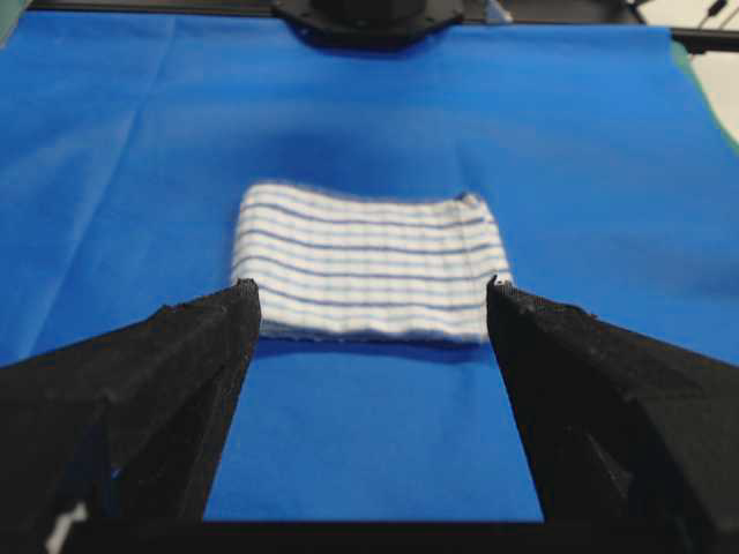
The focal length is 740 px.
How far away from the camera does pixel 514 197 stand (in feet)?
1.842

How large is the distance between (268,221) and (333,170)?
0.335ft

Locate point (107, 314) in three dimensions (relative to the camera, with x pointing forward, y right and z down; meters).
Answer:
(0.454, -0.154, 0.026)

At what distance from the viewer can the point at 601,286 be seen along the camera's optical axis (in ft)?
1.600

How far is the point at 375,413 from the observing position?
1.332 feet

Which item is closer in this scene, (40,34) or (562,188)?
(562,188)

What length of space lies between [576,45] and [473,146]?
0.760 feet

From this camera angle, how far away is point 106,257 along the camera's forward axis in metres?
0.493

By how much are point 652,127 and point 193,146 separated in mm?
399

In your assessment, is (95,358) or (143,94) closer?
(95,358)

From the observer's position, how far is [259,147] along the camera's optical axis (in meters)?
0.604

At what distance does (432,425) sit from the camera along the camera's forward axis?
15.81 inches

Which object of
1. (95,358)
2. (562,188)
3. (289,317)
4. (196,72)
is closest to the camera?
(95,358)

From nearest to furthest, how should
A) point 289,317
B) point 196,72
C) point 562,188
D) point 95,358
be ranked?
1. point 95,358
2. point 289,317
3. point 562,188
4. point 196,72

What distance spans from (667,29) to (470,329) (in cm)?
51.6

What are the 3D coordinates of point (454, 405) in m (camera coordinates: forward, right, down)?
(0.412, 0.055, 0.075)

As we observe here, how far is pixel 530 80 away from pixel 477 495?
1.518 ft

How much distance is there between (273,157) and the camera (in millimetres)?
592

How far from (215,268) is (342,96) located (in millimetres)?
256

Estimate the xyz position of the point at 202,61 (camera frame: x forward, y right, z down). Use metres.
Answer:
(0.715, -0.150, -0.206)

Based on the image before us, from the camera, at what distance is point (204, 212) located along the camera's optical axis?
53.4cm

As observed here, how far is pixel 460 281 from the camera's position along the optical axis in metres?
0.477
